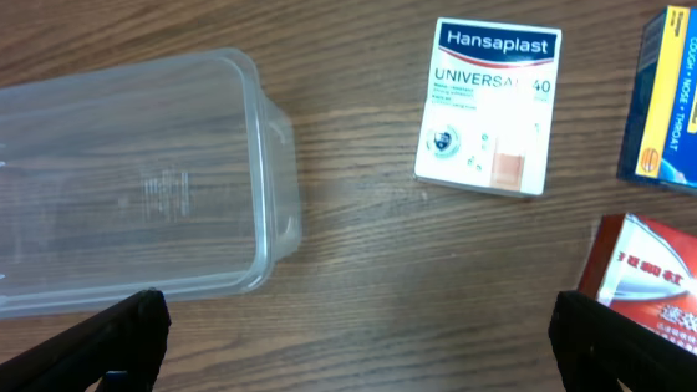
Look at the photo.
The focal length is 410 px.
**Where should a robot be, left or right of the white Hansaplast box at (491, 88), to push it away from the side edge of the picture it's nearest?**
right

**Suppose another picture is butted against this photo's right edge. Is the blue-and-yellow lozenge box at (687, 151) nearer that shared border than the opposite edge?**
yes

